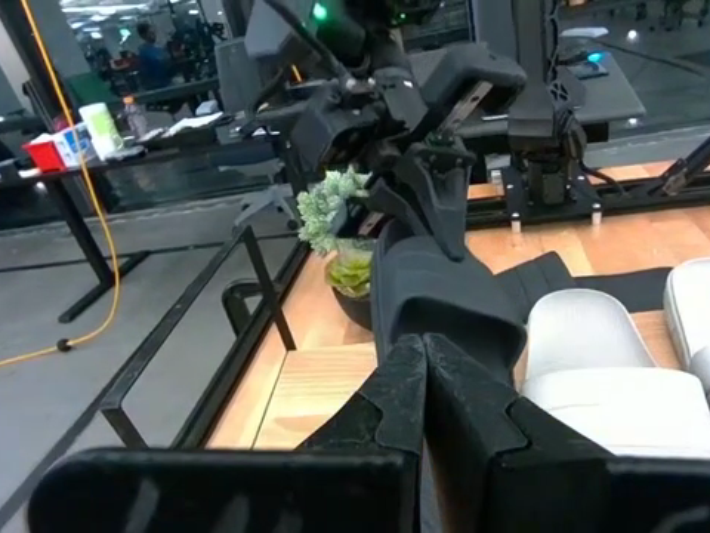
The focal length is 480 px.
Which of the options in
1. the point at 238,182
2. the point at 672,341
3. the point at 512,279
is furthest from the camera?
the point at 238,182

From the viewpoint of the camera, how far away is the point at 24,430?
196.3 centimetres

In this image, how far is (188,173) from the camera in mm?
3740

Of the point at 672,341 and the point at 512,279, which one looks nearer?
the point at 672,341

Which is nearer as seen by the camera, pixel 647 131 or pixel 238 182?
pixel 647 131

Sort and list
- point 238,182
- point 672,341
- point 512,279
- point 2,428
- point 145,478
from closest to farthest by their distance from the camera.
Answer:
1. point 145,478
2. point 672,341
3. point 512,279
4. point 2,428
5. point 238,182

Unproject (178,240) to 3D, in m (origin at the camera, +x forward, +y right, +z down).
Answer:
(3.426, -1.236, -0.180)

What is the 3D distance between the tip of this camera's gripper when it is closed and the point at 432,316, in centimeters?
18.8

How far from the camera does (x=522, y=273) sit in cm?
47.4

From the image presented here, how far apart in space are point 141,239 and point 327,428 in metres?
3.88

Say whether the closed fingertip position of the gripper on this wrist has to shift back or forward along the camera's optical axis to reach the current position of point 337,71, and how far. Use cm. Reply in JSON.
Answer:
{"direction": "forward", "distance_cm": 23.9}

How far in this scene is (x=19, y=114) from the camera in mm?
3889

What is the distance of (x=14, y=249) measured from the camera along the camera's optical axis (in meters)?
4.03

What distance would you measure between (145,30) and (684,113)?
375.1 cm

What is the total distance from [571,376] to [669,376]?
52mm

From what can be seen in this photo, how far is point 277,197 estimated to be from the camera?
3475mm

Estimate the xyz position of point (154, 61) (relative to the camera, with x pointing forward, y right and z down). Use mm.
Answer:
(3534, -1445, -1482)

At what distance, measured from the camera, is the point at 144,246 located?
347.6 centimetres

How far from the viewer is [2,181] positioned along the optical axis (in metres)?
2.35

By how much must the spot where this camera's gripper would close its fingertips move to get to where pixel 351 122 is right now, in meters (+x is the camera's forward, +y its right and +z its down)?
(0.226, -0.018, -0.121)

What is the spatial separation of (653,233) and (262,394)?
1.686 feet

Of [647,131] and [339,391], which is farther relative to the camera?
[647,131]

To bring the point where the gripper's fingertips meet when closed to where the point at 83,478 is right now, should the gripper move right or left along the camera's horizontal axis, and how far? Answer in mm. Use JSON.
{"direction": "left", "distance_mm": 36}

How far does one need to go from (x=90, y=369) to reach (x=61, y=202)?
3.594 ft

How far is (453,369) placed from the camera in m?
0.08

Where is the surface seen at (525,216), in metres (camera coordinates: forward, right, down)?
(0.667, 0.243, -0.070)

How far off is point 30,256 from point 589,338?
4368 mm
